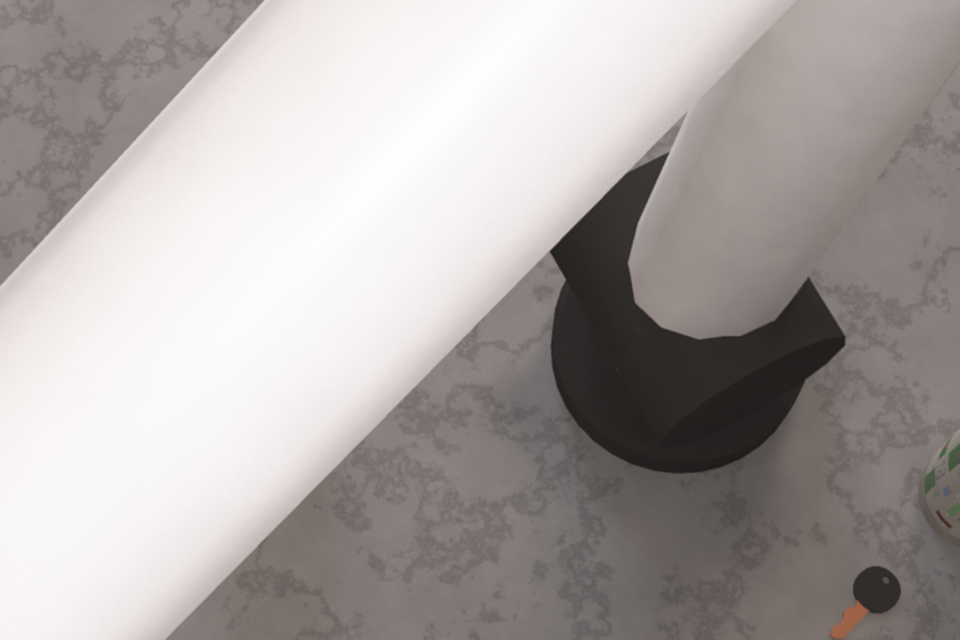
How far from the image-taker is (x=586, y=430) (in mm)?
950

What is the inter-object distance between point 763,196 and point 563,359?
26.1 centimetres

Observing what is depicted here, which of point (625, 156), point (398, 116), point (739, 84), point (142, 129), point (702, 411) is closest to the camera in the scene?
point (398, 116)

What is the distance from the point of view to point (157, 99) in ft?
3.346

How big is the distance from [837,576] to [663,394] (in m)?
0.168

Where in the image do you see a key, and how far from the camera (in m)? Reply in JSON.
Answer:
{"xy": [869, 598], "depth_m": 0.929}

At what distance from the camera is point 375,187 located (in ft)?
1.128

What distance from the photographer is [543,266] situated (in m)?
0.988

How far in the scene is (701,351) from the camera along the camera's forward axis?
0.827m

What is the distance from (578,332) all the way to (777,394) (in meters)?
0.108

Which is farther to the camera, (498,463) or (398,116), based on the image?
(498,463)

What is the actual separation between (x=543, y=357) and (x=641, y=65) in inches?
24.84

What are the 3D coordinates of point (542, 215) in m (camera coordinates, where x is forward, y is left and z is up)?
(0.358, -0.012, 0.021)

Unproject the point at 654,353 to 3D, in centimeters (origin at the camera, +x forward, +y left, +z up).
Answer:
(84.1, -8.1, -1.5)

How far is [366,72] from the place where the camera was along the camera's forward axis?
342 mm

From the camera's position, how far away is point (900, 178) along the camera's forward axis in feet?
3.290

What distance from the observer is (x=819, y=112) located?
626mm

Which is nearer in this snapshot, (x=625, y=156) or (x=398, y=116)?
(x=398, y=116)
